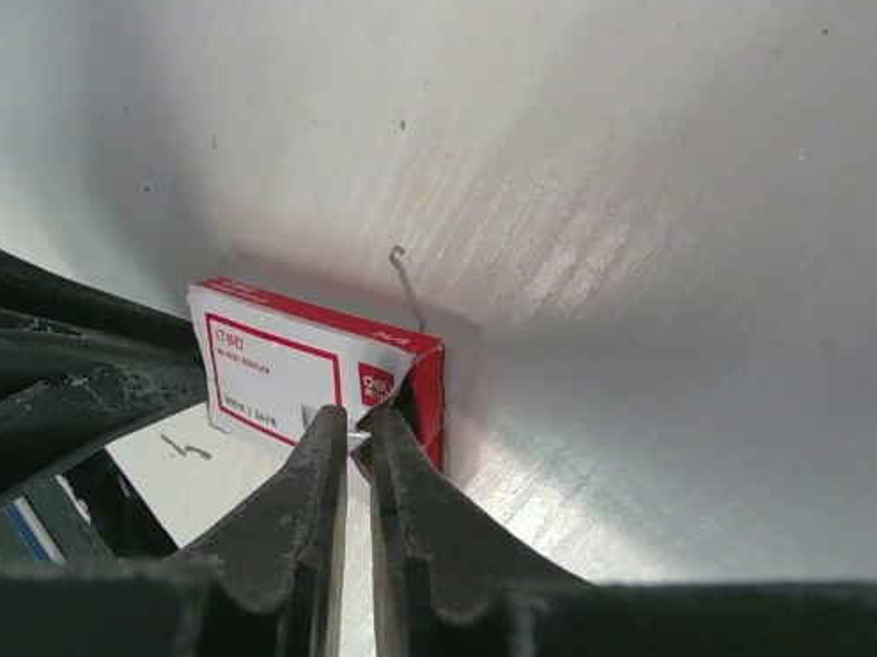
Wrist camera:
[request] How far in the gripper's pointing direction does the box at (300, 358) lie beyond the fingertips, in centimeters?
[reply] 1.8
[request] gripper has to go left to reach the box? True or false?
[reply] True
